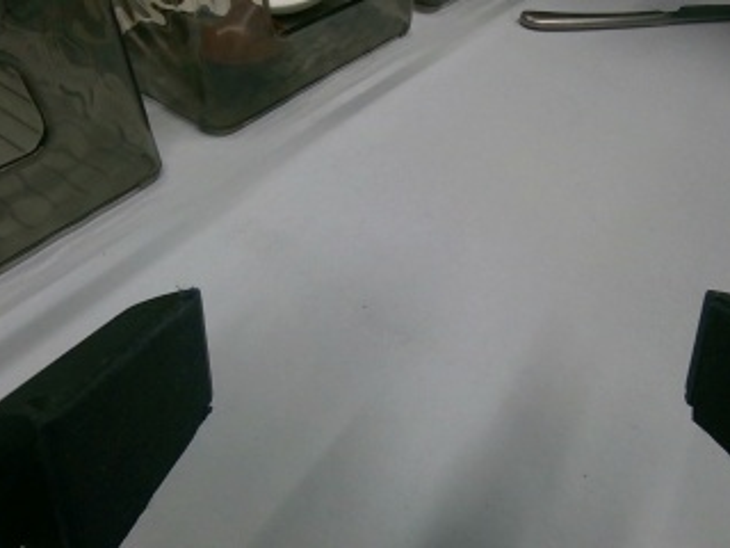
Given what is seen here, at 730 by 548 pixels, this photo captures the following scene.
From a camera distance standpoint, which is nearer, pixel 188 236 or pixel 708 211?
pixel 188 236

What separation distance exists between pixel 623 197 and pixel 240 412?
0.584 ft

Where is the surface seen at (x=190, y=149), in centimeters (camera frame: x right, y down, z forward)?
(-7.1, -5.1, 21.0)

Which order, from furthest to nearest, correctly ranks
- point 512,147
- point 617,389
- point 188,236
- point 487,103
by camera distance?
point 487,103 > point 512,147 > point 188,236 > point 617,389

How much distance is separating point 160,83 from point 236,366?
13.5 centimetres

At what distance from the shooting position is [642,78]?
0.28 metres

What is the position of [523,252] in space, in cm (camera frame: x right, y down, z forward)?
(6.0, -0.8, 18.4)

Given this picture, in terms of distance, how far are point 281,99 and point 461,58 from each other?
0.362 ft

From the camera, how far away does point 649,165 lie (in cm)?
22.4

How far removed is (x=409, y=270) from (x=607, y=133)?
0.14 metres

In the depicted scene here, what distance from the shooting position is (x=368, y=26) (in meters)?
0.25

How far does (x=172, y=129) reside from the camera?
8.58 inches

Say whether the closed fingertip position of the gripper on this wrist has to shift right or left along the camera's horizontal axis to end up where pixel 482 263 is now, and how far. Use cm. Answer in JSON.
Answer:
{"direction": "right", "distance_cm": 2.5}

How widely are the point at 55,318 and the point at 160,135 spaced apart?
9.3 cm

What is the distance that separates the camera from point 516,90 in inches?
10.17

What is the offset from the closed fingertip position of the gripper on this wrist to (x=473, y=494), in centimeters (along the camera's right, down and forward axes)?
(1.0, 5.0, 1.6)

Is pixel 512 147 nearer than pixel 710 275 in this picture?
No

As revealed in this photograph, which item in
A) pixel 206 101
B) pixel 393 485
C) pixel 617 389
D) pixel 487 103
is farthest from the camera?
pixel 487 103

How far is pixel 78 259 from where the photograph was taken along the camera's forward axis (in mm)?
171

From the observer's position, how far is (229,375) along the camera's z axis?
0.481 ft

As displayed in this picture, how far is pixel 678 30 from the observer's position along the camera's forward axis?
32.3 centimetres

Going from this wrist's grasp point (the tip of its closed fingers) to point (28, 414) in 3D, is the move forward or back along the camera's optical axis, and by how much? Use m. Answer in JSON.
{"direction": "back", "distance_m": 0.057}

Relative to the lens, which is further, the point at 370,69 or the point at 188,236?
the point at 370,69

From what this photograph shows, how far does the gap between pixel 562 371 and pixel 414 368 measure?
0.05 meters

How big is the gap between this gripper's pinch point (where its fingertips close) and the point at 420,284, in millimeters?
60

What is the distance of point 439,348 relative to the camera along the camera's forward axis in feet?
0.51

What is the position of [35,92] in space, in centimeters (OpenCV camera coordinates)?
(-9.2, -5.1, 14.6)
